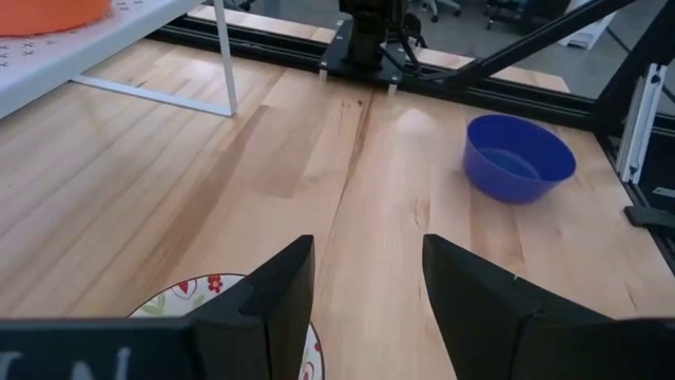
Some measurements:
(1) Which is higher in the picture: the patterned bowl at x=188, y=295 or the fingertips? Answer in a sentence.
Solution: In the picture, the fingertips appear higher than the patterned bowl at x=188, y=295.
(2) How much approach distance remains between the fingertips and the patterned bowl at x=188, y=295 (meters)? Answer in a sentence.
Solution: Looking down the gripper's axis, the fingertips are behind the patterned bowl at x=188, y=295 by 0.079 meters.
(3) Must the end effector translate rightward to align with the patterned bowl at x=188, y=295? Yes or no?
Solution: No.
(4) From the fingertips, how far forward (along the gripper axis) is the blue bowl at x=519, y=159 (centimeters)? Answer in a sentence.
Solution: Along where the gripper points, the separation between its tips and the blue bowl at x=519, y=159 is 32.0 centimeters.
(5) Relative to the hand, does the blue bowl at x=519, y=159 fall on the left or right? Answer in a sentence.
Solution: In this image, the blue bowl at x=519, y=159 sits on the gripper's right.
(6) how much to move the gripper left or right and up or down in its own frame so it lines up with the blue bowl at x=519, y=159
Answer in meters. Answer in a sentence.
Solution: The sideways and vertical offset from the gripper's axis to the blue bowl at x=519, y=159 is 0.214 meters right and 0.051 meters down.
